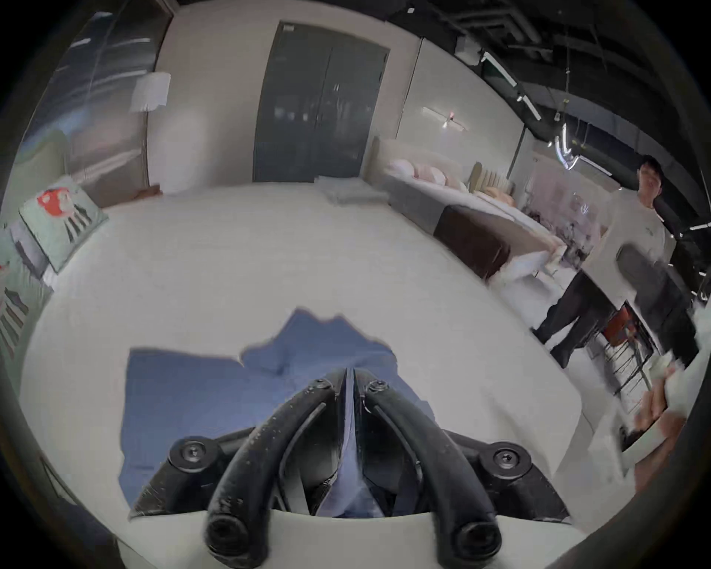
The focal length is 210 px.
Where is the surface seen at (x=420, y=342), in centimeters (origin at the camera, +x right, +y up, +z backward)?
(11.8, -10.9, -36.9)

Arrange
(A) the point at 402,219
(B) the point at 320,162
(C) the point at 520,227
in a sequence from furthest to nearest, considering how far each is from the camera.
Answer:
(B) the point at 320,162 → (C) the point at 520,227 → (A) the point at 402,219

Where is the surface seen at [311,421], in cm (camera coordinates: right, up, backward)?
(-1.7, -5.1, -6.7)

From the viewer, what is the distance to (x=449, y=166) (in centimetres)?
290.6

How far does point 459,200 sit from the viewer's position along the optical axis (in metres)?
1.864

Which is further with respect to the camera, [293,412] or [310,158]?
[310,158]

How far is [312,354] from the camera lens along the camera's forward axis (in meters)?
0.297

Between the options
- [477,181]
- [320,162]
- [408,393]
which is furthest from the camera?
[477,181]

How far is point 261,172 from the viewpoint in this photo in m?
2.162

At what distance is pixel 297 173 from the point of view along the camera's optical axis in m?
2.369

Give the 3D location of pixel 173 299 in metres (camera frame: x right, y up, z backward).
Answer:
(-0.353, -0.031, -0.306)

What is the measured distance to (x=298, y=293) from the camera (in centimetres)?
40.1

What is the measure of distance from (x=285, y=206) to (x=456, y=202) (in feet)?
5.121

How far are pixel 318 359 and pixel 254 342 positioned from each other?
104 mm

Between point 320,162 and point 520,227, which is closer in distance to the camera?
point 520,227

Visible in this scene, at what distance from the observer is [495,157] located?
3418 mm

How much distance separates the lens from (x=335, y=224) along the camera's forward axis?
696mm

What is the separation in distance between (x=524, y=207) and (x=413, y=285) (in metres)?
6.675

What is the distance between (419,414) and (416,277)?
49.8 cm

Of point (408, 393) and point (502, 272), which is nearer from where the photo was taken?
point (408, 393)

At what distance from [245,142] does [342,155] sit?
4.117 ft

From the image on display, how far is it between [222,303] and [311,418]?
352mm

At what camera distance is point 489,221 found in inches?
59.94
